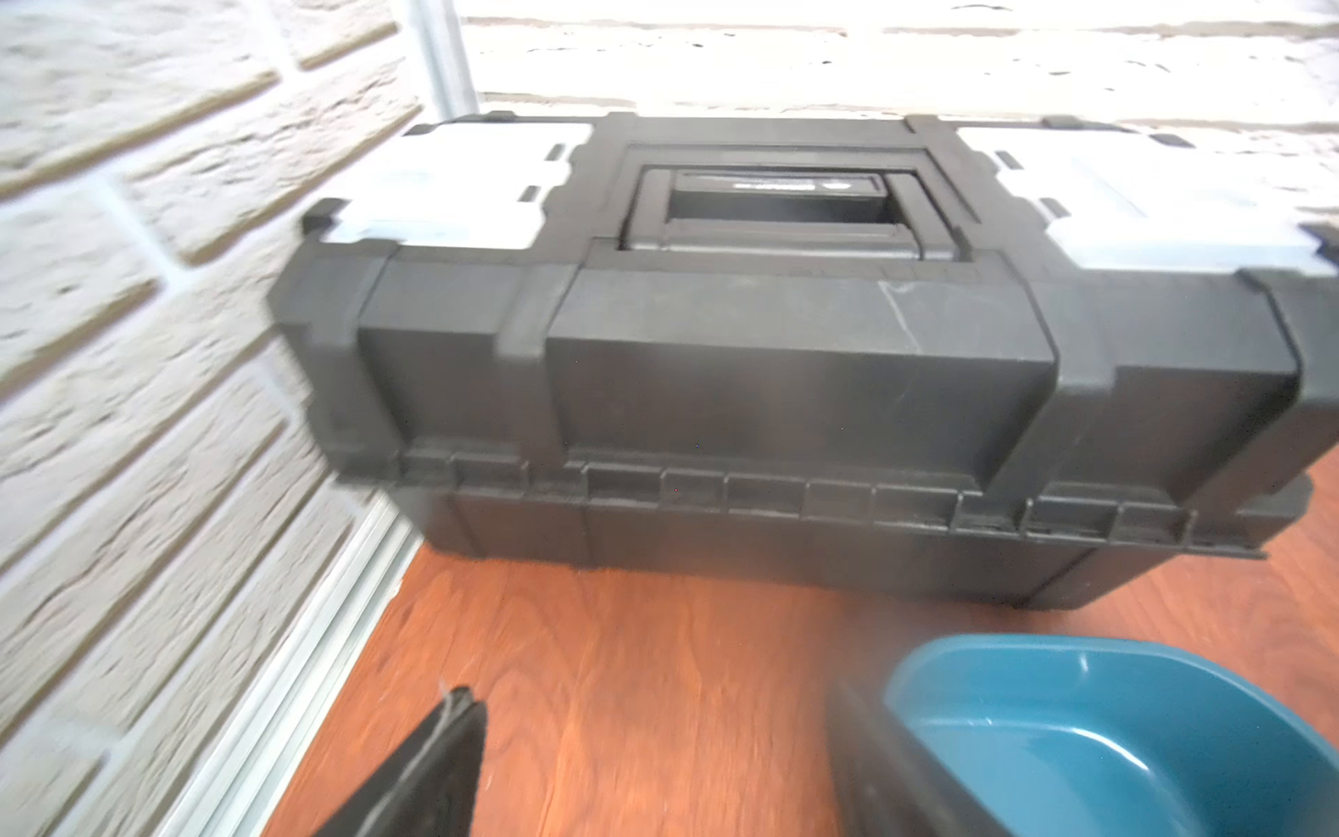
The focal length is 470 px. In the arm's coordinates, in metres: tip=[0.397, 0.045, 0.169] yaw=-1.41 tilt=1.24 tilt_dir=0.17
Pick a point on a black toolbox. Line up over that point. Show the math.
Black toolbox: at (774, 356)
Spot straight below the gripper: (670, 812)
Gap right in the picture ≈ 0.037 m
Gap up in the picture ≈ 0.090 m
Picture right, in the arm's axes = (cos(yaw), sin(yaw)) = (cos(-1.41), sin(-1.41)) = (0.160, -0.987)
Picture up, in the arm's axes = (-sin(yaw), cos(yaw)) = (0.987, 0.160)
Move = gap right × picture right + gap up × picture up = 0.037 × (0.160, -0.987) + 0.090 × (0.987, 0.160) = (0.095, -0.022) m
Goal = tip + move = (0.397, 0.045) + (0.095, -0.022) = (0.492, 0.023) m
Length of the move = √(0.095² + (-0.022)²) = 0.098 m
Lined up before the move (within 0.02 m)? 0.098 ≥ 0.02, so no
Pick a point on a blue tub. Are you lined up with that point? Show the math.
Blue tub: at (1095, 736)
Spot straight below the gripper: (670, 812)
Gap right in the picture ≈ 0.200 m
Gap up in the picture ≈ 0.023 m
Picture right, in the arm's axes = (cos(yaw), sin(yaw)) = (cos(-1.41), sin(-1.41)) = (0.160, -0.987)
Picture up, in the arm's axes = (-sin(yaw), cos(yaw)) = (0.987, 0.160)
Move = gap right × picture right + gap up × picture up = 0.200 × (0.160, -0.987) + 0.023 × (0.987, 0.160) = (0.055, -0.194) m
Goal = tip + move = (0.397, 0.045) + (0.055, -0.194) = (0.452, -0.149) m
Length of the move = √(0.055² + (-0.194)²) = 0.202 m
Lined up (within 0.02 m)? 0.202 ≥ 0.02, so no
